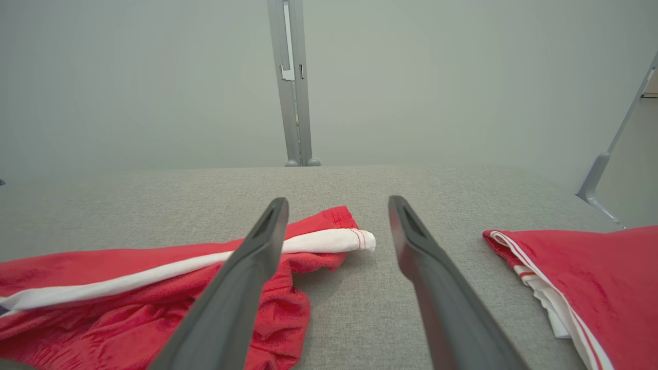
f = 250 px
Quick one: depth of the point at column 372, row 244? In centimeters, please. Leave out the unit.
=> 24.2
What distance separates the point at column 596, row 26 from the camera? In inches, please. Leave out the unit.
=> 23.1
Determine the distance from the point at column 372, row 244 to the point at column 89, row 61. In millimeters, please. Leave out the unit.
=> 840
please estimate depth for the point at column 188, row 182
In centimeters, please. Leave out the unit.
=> 40.5
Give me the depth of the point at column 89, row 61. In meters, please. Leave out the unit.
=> 0.617
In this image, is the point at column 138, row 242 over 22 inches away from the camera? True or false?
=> False
